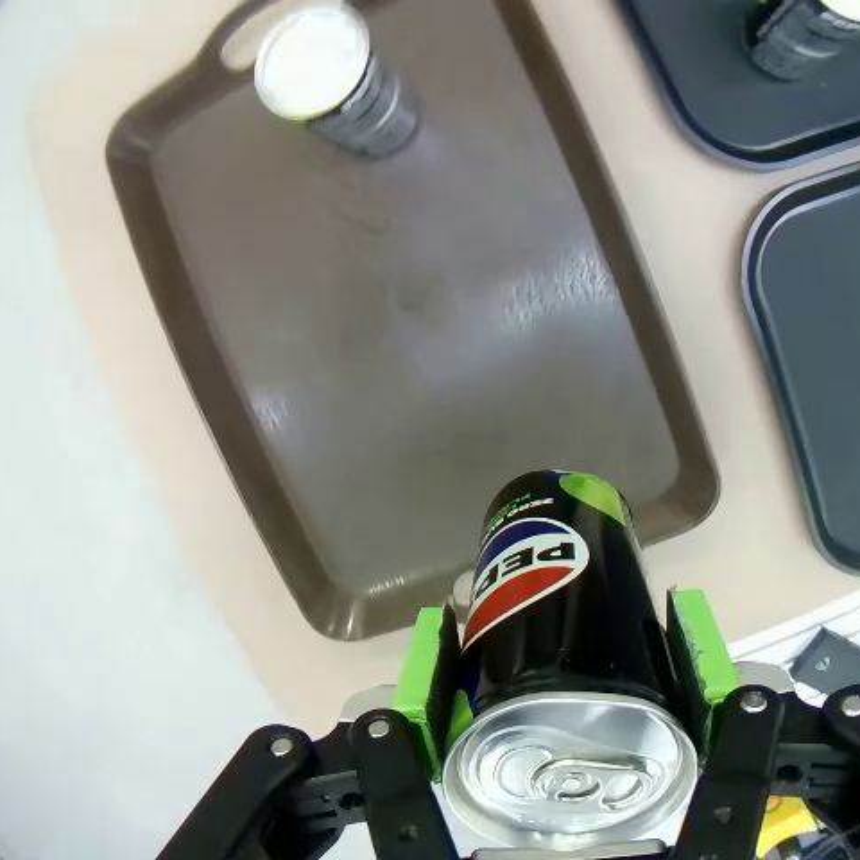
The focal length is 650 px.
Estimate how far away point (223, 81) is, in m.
0.345
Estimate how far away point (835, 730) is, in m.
0.089
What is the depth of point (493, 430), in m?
0.398
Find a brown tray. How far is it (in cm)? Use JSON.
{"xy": [411, 330], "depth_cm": 38.4}
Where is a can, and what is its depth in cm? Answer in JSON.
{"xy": [574, 756], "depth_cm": 10.6}
